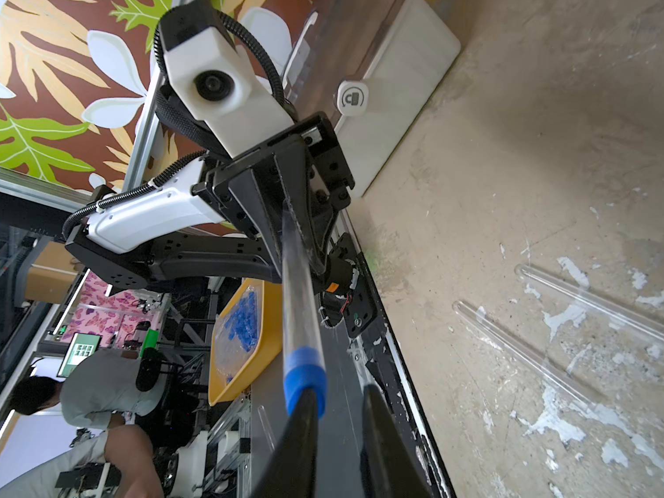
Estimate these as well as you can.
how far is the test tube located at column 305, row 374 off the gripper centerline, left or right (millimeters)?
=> About 11 millimeters to the left, I think.
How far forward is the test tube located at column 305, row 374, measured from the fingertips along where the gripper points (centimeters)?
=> The test tube located at column 305, row 374 is 0.6 centimeters ahead.
